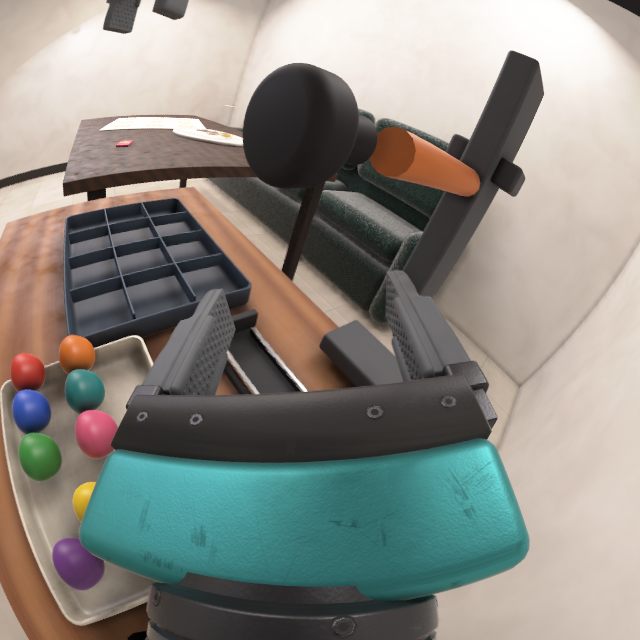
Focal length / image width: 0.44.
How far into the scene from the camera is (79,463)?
12.5cm

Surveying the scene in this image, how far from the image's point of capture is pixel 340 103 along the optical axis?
0.041 metres

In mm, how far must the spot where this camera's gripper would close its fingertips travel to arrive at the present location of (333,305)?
1543

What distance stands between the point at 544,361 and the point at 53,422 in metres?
2.265

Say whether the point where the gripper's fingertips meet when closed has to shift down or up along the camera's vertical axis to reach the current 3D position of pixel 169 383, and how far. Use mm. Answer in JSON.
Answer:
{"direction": "down", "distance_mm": 33}

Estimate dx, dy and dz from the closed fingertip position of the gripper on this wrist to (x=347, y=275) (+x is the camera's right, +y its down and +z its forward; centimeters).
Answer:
(17.5, -26.1, 154.6)

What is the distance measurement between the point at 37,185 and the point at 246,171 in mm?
3173

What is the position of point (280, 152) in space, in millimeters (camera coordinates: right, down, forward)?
(-8, -34, 49)

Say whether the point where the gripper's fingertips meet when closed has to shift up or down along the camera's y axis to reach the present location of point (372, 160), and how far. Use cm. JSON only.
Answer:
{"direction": "up", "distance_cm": 4.5}

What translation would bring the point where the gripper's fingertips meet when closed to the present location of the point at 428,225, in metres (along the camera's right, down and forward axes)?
(0.076, -0.049, 0.008)

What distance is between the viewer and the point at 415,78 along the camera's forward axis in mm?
1516

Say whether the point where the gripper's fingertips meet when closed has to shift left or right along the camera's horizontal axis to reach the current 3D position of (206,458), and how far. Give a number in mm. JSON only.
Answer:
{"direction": "left", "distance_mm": 17}

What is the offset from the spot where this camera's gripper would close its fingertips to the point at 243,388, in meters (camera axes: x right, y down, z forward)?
(-0.054, 0.065, 0.063)

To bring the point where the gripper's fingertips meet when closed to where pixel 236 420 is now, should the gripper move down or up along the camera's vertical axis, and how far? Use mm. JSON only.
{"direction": "down", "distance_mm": 34}

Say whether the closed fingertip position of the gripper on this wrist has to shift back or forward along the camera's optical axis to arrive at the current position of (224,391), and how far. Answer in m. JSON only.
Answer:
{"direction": "forward", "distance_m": 0.063}

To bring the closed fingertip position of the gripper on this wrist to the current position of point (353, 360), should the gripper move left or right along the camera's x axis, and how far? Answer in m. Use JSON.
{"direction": "right", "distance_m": 0.037}

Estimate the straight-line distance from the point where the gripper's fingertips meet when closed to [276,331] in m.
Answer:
0.139

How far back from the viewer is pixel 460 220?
0.145m

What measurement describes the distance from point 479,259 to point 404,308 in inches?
77.93

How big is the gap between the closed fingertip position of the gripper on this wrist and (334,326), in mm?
169
